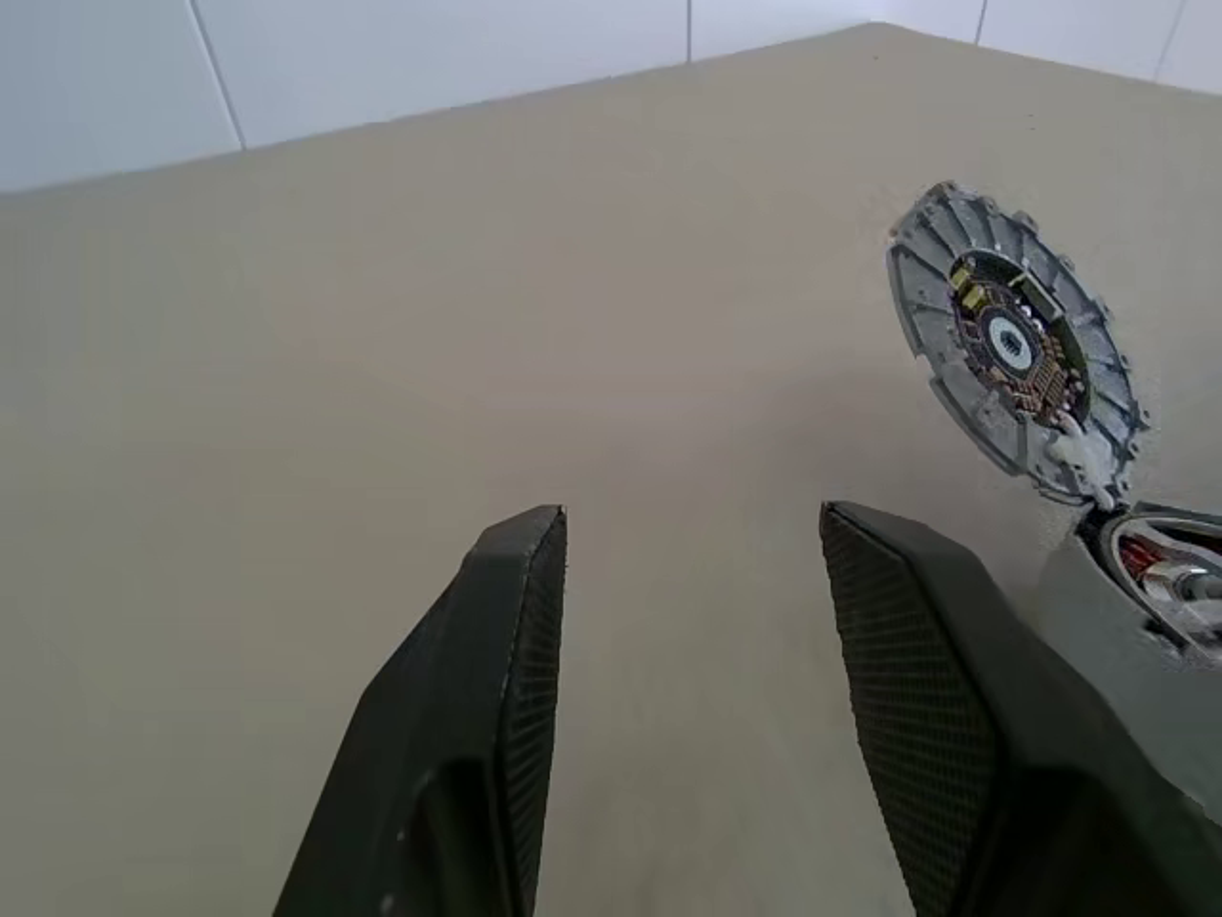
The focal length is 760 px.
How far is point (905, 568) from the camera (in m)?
0.075
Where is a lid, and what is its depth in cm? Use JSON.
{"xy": [999, 314], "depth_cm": 19.7}
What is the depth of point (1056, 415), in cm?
18.8
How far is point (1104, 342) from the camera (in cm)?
19.5
